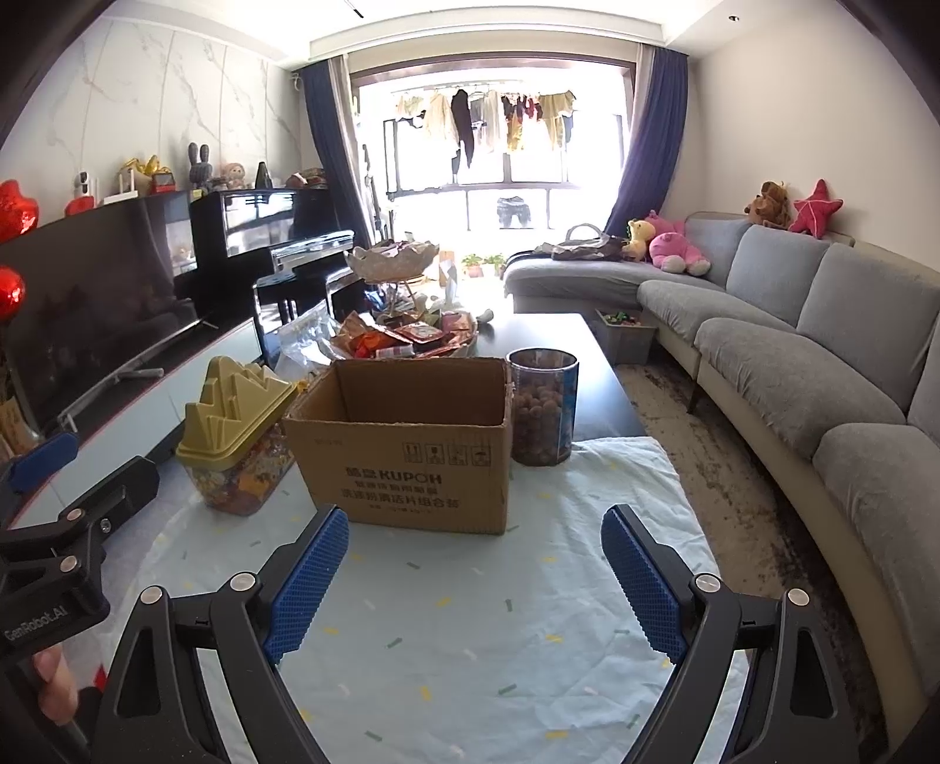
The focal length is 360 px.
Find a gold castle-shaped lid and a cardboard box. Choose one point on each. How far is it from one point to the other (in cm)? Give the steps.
Gold castle-shaped lid: at (242, 399), depth ≈ 41.9 cm
Cardboard box: at (399, 441), depth ≈ 32.7 cm
Gap across the image ≈ 24.9 cm
Depth gap = 41.9 − 32.7 = 9.2 cm
Total distance = √(gap across the image² + depth gap²) = √(24.9² + 9.2²) = 26.5 cm
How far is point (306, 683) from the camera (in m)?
0.23
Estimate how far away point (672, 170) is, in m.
2.06
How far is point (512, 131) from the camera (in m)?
2.66
